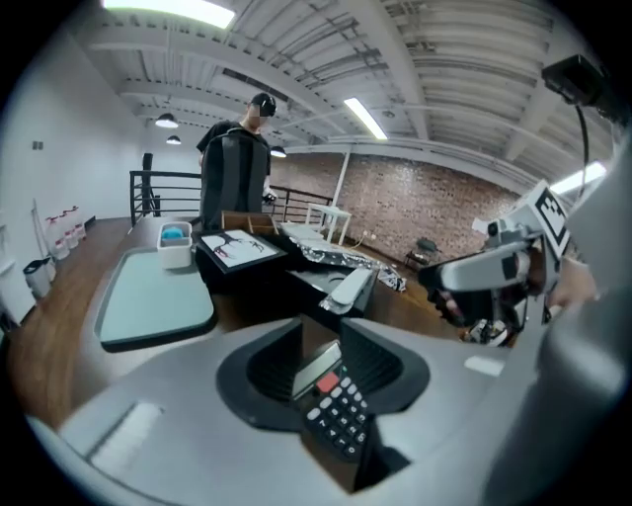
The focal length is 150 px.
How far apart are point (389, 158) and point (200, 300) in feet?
13.724

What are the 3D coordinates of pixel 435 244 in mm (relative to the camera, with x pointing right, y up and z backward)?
(2510, 37, -2650)

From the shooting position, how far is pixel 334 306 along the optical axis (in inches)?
9.40

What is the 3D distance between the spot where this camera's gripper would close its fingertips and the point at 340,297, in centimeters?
16.0

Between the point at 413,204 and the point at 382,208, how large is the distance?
0.727 metres

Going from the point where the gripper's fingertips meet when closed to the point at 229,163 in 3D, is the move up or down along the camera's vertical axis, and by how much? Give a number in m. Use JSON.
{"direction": "up", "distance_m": 0.367}

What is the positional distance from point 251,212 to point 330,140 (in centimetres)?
438.3

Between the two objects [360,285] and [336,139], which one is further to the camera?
[336,139]

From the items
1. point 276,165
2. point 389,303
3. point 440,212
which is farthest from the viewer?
point 276,165

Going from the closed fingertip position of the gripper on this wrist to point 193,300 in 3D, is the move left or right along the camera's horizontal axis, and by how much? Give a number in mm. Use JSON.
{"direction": "left", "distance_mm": 258}

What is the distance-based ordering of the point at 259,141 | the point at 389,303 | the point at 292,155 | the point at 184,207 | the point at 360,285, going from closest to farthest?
1. the point at 360,285
2. the point at 389,303
3. the point at 259,141
4. the point at 184,207
5. the point at 292,155

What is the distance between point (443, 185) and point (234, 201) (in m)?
3.694

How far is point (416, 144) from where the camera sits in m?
2.522

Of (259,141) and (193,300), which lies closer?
(193,300)

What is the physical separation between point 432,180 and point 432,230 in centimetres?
109.7

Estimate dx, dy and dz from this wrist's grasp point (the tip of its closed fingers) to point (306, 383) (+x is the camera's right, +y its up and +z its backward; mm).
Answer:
(-22, -130, -46)

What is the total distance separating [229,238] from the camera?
338 millimetres

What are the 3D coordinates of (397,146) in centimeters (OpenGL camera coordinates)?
(193.4, 239.8, -292.4)

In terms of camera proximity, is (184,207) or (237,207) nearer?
(237,207)

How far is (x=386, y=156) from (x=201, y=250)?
13.639 feet

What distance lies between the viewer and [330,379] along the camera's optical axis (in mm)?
168

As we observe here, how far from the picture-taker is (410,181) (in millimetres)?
2891

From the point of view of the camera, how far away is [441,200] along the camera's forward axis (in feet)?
8.175

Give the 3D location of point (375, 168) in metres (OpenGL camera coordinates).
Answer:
(1.495, 1.986, -3.391)

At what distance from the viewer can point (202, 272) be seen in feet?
0.762

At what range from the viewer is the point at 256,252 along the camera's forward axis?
1.012 ft

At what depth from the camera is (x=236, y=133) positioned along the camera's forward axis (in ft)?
1.546
